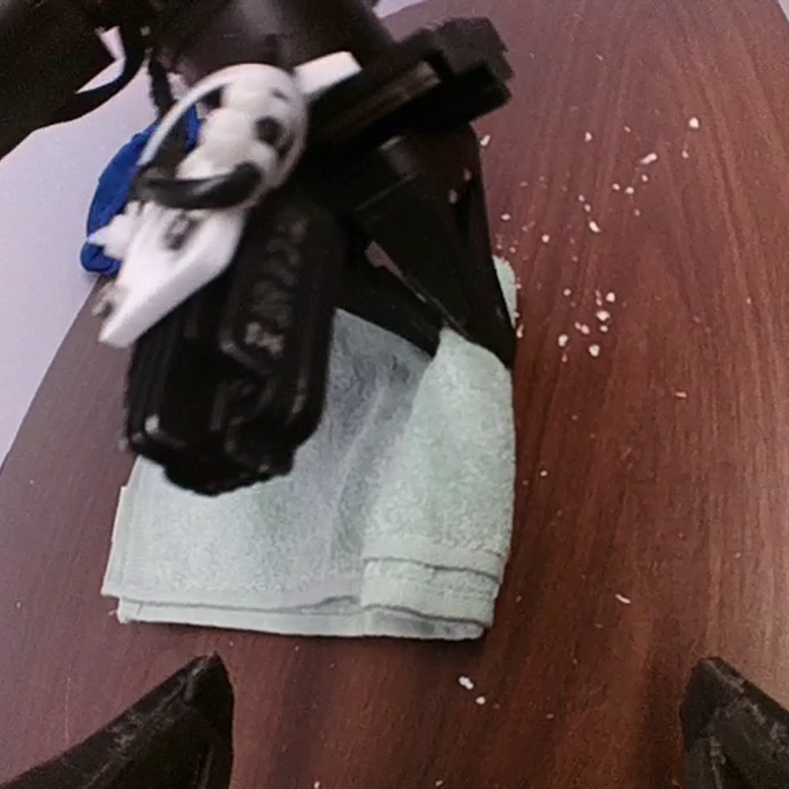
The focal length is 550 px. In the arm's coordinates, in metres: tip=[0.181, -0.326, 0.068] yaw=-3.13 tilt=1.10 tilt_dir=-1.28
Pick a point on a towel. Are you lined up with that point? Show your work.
Towel: pixel (383, 535)
Where the gripper would land if lowered straight down: (554, 710)
Gap right in the picture: about -0.028 m
Gap up in the picture: about 0.042 m
Picture right, in the arm's axes = (cos(yaw), sin(yaw)) = (cos(-3.13), sin(-3.13)) = (-1.000, -0.012)
Picture up, in the arm's axes = (-sin(yaw), cos(yaw)) = (0.012, -1.000)
Move = gap right * picture right + gap up * picture up = -0.028 * (-1.000, -0.012) + 0.042 * (0.012, -1.000) = (0.029, -0.042) m
New position = tip + move = (0.181, -0.326) + (0.029, -0.042) = (0.210, -0.368) m
Length of the move = sqrt(0.029^2 + (-0.042)^2) = 0.051 m
Lined up (within 0.02 m)? 0.051 >= 0.02, so no
